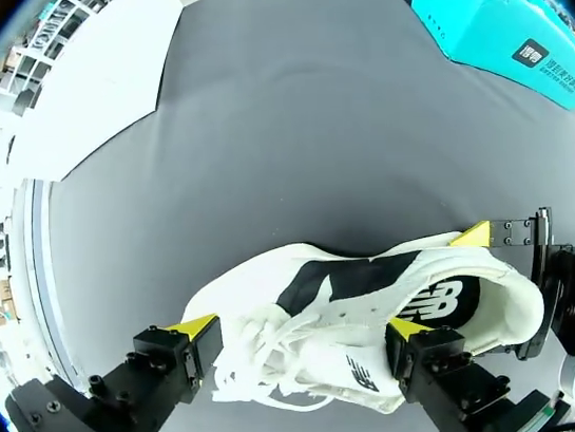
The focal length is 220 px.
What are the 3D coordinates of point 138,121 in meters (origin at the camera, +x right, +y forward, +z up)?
(-0.219, 0.253, 0.142)

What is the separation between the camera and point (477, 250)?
0.114m

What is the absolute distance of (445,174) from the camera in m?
0.177

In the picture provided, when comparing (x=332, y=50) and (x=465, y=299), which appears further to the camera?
(x=332, y=50)

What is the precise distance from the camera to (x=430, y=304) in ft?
0.456

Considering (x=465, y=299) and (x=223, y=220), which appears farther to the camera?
(x=223, y=220)

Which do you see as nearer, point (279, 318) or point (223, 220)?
point (279, 318)

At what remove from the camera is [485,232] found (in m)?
0.119

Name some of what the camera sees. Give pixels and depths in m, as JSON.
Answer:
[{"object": "shoe", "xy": [365, 303], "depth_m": 0.102}]

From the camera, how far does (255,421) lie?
201 mm

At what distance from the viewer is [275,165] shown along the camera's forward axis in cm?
20.9

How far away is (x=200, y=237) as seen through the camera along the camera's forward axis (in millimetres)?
221

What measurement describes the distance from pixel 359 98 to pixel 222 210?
18.0 centimetres

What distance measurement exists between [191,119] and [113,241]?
205 millimetres

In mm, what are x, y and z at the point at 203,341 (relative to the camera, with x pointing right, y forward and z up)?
(-37, 79, -52)

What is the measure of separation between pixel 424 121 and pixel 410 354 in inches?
8.47

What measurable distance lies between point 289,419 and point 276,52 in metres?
0.455

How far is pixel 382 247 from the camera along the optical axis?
187 millimetres
